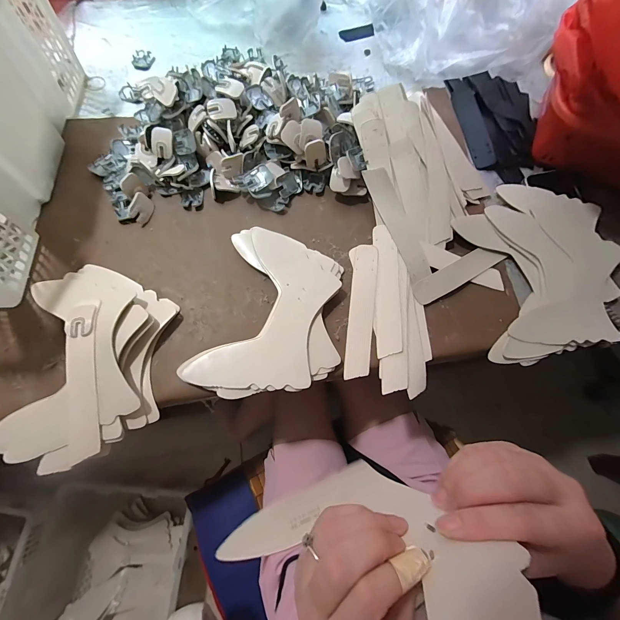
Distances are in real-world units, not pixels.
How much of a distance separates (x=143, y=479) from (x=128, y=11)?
1.16m

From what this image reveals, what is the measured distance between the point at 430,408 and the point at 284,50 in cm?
110.1

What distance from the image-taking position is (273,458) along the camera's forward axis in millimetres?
515

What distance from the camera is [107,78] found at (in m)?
0.52

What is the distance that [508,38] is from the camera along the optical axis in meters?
0.45

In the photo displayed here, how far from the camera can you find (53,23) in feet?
1.44

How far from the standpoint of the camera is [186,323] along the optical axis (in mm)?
390

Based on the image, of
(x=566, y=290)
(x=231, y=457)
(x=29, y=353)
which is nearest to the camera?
(x=29, y=353)

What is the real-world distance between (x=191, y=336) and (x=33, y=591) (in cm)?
93.3

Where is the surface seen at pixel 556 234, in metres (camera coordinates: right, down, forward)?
(0.359, -0.109, 0.437)

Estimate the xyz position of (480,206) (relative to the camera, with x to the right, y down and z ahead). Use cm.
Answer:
(26.8, -16.3, 47.4)

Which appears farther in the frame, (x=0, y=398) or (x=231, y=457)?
(x=231, y=457)

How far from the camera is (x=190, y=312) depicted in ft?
1.29

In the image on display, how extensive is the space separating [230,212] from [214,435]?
818mm

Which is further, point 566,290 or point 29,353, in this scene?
point 566,290

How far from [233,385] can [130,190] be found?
30.7 cm

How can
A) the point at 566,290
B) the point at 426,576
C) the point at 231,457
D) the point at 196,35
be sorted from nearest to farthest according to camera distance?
the point at 426,576 < the point at 566,290 < the point at 196,35 < the point at 231,457

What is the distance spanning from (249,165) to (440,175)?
27.3 cm

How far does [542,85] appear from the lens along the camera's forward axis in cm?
56.0

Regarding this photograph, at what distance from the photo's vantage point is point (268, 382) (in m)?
0.35

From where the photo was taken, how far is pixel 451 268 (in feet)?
1.39

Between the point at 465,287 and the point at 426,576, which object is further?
the point at 465,287

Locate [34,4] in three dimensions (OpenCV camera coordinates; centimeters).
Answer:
(-36.2, -40.2, 39.5)
